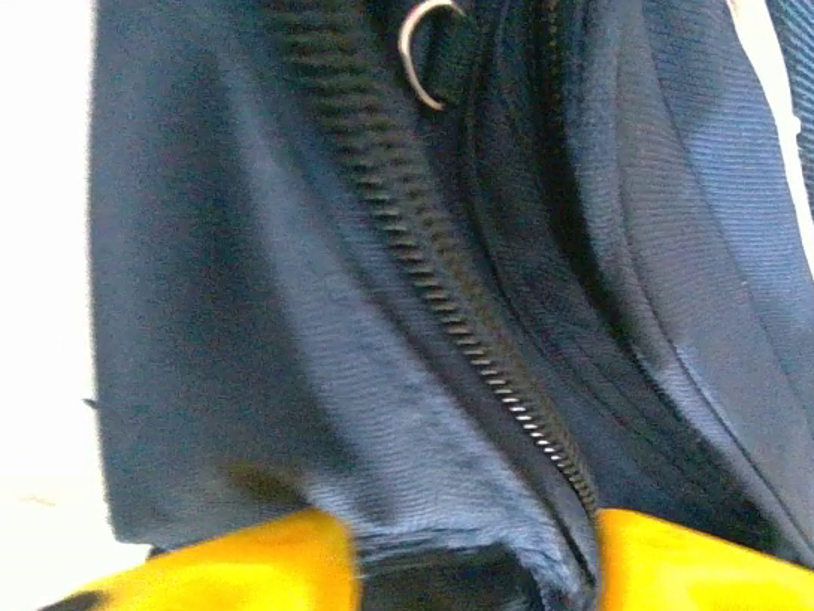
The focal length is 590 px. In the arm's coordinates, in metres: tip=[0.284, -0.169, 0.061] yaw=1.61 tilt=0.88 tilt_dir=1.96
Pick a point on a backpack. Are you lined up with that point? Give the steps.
Backpack: at (502, 360)
Spot straight below the gripper: (471, 536)
Error right in the picture: about -0.006 m (measured parallel to the ground, though from here the point appears right of the landing spot)
Error up in the picture: about 0.033 m
Picture right, in the arm's axes = (cos(yaw), sin(yaw)) = (cos(1.61), sin(1.61)) = (-0.039, 0.999)
Picture up, in the arm's axes = (-sin(yaw), cos(yaw)) = (-0.999, -0.039)
Move = error right * picture right + error up * picture up = -0.006 * (-0.039, 0.999) + 0.033 * (-0.999, -0.039) = (-0.033, -0.007) m
Target = tip + move = (0.284, -0.169) + (-0.033, -0.007) = (0.251, -0.176) m
Length of the move = sqrt((-0.033)^2 + (-0.007)^2) = 0.034 m
Lined up (within 0.02 m)? 0.034 >= 0.02, so no
